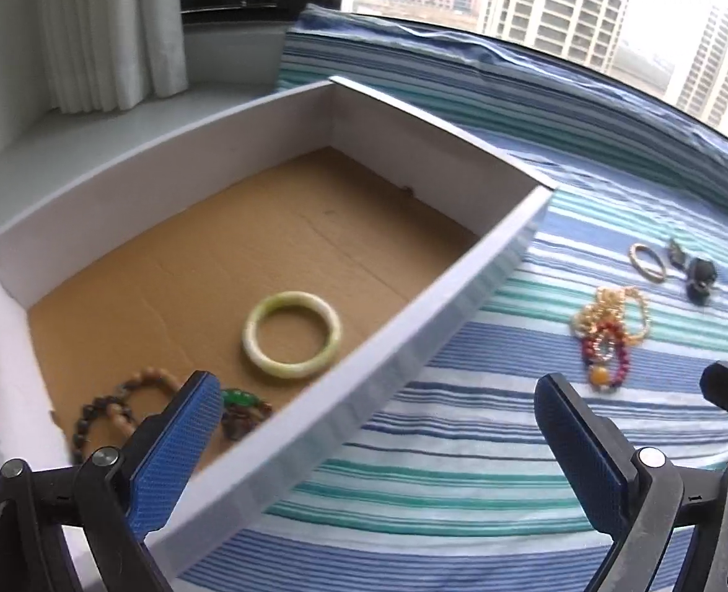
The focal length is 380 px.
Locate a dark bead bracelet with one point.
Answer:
(119, 409)

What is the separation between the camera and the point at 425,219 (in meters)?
0.423

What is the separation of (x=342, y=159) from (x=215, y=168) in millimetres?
172

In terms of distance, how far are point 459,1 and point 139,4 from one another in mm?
634

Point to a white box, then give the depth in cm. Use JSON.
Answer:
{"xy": [440, 303], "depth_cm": 22.3}

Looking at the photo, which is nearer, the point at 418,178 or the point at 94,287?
the point at 94,287

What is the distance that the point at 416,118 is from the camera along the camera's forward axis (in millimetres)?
383

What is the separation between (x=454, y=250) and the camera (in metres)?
0.395

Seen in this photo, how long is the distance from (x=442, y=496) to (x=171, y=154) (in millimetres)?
392

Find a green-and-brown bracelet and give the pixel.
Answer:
[242, 409]

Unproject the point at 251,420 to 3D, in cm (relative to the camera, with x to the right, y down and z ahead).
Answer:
(-8.0, 8.9, 25.5)

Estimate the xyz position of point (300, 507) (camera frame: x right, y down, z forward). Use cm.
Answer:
(-4.4, 14.3, 22.8)

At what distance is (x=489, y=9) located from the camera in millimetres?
596

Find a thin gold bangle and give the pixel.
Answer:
(646, 260)

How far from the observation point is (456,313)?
278mm

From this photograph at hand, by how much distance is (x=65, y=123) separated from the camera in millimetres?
554

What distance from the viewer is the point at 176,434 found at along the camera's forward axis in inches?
3.35

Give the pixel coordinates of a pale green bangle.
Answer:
(292, 336)

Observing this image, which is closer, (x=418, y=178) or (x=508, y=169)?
(x=508, y=169)

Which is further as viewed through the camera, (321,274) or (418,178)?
(418,178)

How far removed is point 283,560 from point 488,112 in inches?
26.71

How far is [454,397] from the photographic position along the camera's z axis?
0.293m
